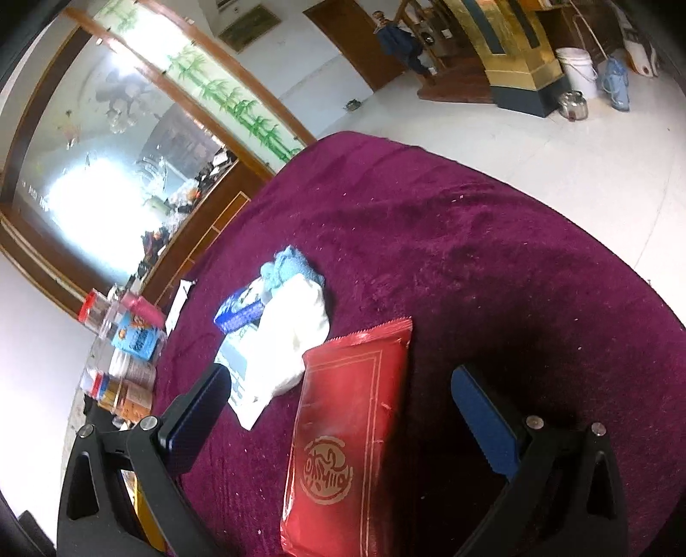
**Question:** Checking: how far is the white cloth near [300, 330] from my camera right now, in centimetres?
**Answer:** ~18.9 cm.

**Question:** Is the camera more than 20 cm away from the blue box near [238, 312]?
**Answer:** Yes.

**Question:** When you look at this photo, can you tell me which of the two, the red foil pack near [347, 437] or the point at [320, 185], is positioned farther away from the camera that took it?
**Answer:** The point at [320, 185].

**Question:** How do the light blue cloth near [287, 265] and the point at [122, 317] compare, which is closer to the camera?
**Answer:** The light blue cloth near [287, 265].

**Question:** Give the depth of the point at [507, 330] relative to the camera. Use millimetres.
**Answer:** ~114 mm.

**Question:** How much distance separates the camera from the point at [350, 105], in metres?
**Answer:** ~3.467 m.

